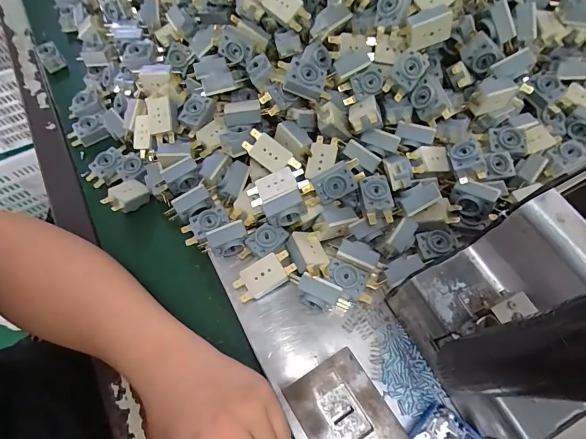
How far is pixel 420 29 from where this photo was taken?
344 millimetres

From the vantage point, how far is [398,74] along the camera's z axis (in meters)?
0.353

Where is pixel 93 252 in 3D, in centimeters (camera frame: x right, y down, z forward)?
(-18.7, 3.1, 32.8)

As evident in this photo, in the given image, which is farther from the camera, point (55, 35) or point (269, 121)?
point (55, 35)

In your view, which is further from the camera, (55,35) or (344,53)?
(55,35)

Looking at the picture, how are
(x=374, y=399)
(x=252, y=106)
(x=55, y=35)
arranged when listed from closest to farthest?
1. (x=374, y=399)
2. (x=252, y=106)
3. (x=55, y=35)

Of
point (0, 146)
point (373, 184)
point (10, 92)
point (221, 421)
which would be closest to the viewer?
point (221, 421)

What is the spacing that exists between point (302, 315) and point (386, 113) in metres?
0.214

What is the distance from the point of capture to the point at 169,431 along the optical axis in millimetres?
222

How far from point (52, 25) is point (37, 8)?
68mm

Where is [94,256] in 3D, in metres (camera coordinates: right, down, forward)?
(-0.185, 0.034, 0.324)

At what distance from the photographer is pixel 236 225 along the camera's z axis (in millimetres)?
337

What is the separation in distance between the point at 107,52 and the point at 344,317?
438mm

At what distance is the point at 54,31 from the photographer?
0.531m

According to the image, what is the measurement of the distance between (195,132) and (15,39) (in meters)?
0.398

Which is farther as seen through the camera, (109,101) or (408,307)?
(109,101)

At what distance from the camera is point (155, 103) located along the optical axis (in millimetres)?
380

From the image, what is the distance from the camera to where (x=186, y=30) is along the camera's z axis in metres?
0.405

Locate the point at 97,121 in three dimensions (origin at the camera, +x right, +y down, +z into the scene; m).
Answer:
(-0.241, -0.120, 0.431)

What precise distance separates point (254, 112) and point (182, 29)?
141 millimetres

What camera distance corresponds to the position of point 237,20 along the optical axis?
39.7 centimetres

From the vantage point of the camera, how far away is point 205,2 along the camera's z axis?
421 millimetres

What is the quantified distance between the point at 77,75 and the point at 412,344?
52.4cm
